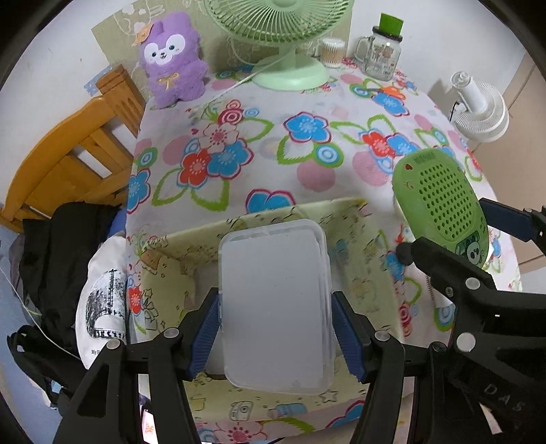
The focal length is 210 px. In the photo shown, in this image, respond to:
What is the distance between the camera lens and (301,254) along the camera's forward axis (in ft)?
0.315

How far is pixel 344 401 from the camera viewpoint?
11.8cm

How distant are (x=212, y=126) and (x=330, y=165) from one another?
0.704 ft

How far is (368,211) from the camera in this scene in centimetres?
15.9

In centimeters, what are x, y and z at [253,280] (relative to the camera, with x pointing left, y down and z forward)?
(1.0, 2.0, 9.8)

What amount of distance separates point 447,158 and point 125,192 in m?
0.861

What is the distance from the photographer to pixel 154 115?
0.351 m

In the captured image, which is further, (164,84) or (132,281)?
(164,84)

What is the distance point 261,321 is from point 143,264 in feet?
0.395

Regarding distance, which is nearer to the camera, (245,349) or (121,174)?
(245,349)

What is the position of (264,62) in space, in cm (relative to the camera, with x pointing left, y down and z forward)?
(2.3, -39.4, 34.7)

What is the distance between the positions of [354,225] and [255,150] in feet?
0.649

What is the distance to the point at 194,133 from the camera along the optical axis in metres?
0.317

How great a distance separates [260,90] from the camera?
347 mm

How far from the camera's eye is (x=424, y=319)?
209 mm

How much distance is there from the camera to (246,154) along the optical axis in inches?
11.59

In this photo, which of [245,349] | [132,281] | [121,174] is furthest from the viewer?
[121,174]

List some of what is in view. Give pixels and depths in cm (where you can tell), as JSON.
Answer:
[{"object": "wooden chair", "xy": [78, 150]}, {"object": "frosted plastic box", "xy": [275, 307], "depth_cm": 9.2}, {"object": "green lid", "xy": [390, 25]}, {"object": "white fan", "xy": [480, 109]}, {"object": "pale yellow fabric bin", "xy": [354, 218], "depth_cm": 17.1}, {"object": "purple plush toy", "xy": [172, 61]}]
